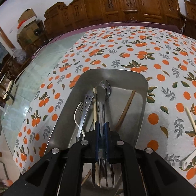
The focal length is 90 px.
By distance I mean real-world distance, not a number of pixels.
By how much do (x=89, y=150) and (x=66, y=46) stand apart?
1.806 feet

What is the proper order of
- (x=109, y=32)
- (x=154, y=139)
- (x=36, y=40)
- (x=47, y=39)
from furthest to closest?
(x=47, y=39) > (x=36, y=40) > (x=109, y=32) > (x=154, y=139)

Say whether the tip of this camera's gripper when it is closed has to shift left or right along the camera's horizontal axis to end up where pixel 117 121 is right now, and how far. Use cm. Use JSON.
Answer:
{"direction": "right", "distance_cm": 2.8}

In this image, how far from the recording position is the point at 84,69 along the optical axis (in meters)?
0.268

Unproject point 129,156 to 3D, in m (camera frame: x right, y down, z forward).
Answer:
(0.024, 0.045, 0.059)

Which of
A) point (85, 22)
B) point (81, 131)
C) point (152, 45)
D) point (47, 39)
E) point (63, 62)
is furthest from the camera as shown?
point (47, 39)

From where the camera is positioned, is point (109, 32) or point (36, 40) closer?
point (109, 32)

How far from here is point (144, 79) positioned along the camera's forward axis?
0.129 meters

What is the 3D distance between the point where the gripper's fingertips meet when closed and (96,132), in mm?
33

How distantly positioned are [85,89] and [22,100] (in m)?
0.372

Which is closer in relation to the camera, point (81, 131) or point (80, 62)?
point (81, 131)

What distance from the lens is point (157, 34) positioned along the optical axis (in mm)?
281

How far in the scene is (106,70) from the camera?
6.51 inches

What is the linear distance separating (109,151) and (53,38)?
1.856 metres

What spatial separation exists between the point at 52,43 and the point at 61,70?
580 mm

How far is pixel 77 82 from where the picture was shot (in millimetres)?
169

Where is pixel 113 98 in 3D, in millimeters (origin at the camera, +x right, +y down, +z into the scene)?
(31, 0, 187)

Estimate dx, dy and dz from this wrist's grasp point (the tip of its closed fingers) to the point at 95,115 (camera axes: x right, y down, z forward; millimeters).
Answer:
(-11, -11, 37)

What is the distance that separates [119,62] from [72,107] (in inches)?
6.82

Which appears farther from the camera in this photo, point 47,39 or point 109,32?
point 47,39

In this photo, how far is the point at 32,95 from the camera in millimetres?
318

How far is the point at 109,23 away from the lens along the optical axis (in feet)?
2.620

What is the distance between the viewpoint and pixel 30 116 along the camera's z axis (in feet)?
0.828

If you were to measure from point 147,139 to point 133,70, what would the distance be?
0.163 m

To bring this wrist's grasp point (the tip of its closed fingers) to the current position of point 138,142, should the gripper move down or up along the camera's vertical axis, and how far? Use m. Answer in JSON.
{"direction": "down", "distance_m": 0.032}

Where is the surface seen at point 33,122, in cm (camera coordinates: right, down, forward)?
(-20.3, 7.4, 23.4)

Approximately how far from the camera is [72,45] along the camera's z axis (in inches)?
16.84
